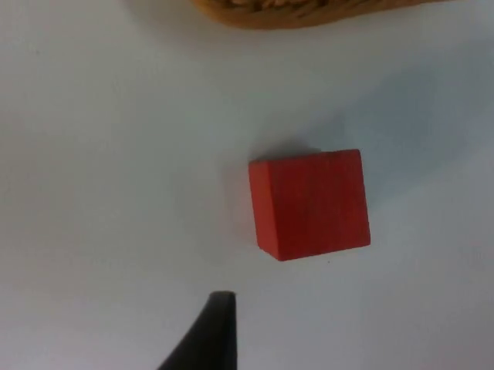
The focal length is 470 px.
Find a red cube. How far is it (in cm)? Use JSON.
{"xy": [310, 203], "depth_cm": 23.1}
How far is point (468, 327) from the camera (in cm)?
30.2
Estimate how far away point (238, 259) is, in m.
0.273
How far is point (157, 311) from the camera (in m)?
0.265
